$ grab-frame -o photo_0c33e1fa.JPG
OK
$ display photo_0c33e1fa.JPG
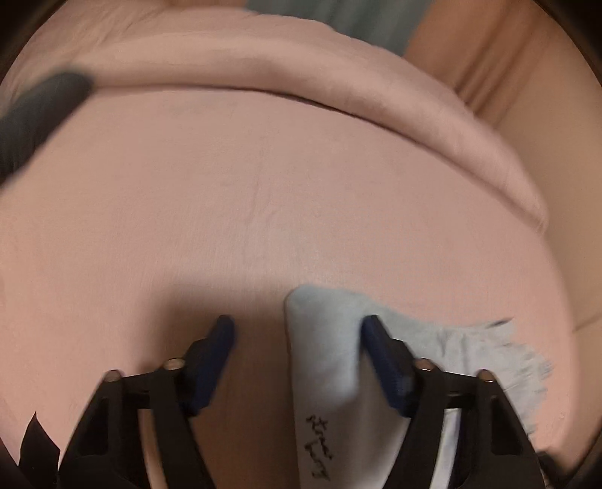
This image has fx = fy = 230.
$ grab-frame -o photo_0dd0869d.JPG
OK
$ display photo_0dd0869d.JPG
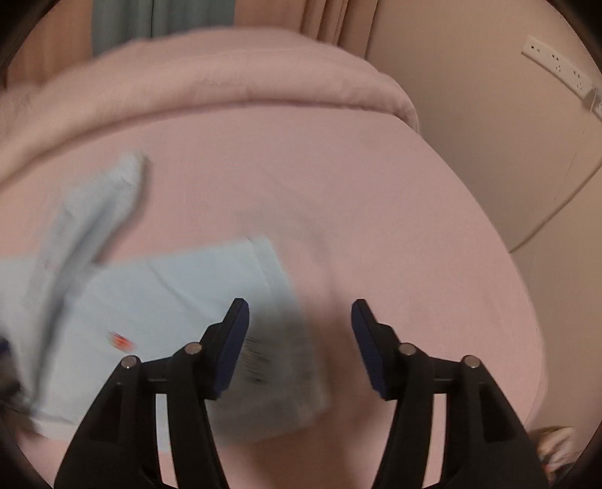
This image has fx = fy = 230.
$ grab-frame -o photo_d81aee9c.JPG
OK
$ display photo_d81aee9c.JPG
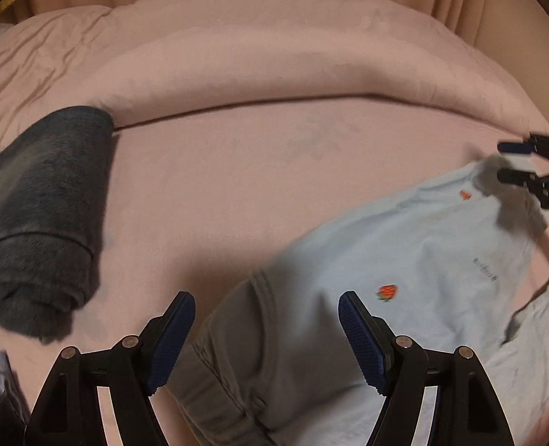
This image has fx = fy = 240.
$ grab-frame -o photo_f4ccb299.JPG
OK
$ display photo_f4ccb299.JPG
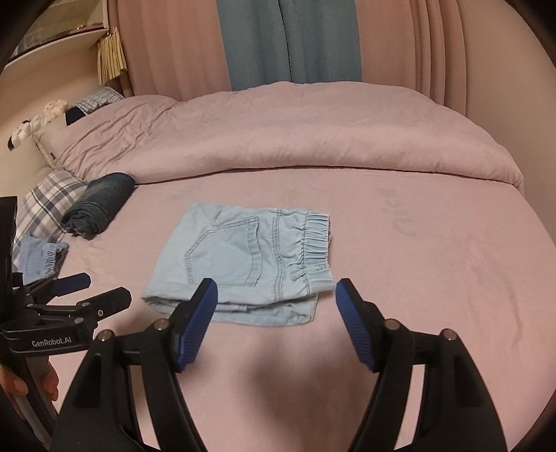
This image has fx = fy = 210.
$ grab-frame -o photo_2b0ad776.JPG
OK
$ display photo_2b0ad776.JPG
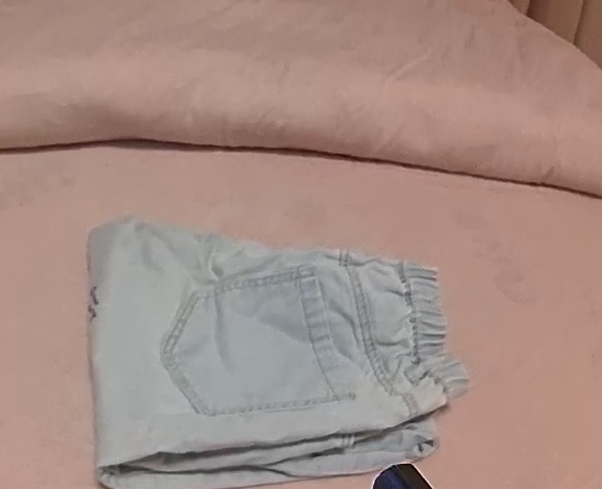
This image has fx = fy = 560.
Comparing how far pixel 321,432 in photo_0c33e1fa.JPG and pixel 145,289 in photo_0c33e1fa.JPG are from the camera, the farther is pixel 145,289 in photo_0c33e1fa.JPG.
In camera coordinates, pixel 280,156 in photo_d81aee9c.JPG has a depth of 23.4cm.
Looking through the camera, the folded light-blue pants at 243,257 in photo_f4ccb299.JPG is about 25.2cm away.
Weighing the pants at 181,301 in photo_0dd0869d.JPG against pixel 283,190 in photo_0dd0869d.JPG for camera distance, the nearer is the pants at 181,301 in photo_0dd0869d.JPG.
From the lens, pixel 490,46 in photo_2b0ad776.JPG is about 77.5cm away.
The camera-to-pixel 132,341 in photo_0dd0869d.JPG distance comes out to 10.4cm.
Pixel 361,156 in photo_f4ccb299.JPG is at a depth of 40.4cm.
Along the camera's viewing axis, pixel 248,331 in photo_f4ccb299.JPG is 22.2cm out.
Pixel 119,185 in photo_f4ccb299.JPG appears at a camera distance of 47.0cm.
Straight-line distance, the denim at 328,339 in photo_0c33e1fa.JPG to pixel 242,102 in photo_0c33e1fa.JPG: 26.4cm.
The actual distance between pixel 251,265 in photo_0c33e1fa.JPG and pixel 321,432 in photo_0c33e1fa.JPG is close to 9.9cm.
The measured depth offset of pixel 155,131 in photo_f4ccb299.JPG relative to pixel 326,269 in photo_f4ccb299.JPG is 55.6cm.
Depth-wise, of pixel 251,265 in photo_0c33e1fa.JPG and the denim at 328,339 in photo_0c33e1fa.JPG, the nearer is the denim at 328,339 in photo_0c33e1fa.JPG.
